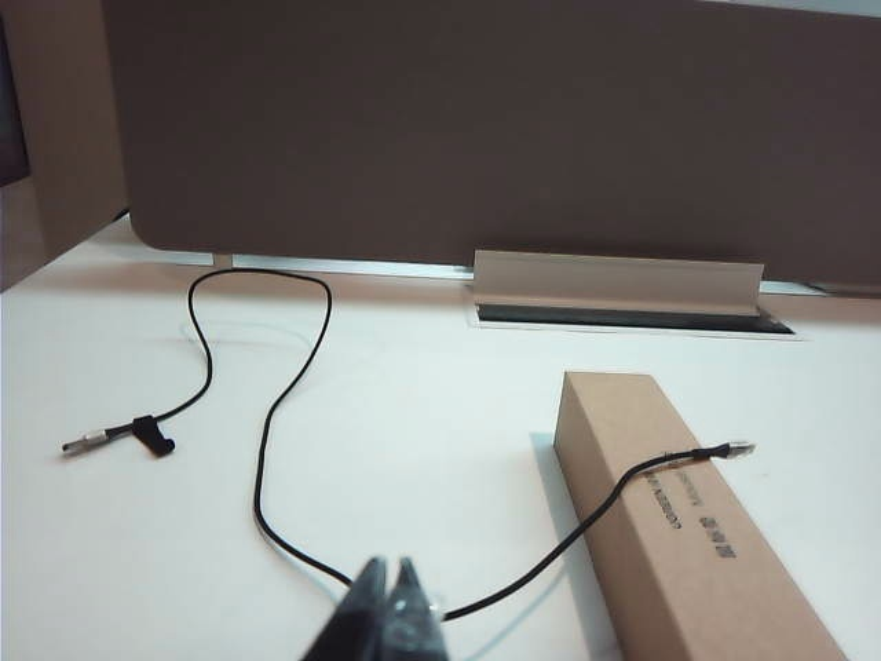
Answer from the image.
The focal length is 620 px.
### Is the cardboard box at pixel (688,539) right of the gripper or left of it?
Right

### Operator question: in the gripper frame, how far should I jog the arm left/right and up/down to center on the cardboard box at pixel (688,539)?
Right by 12.3 cm and down by 15.7 cm

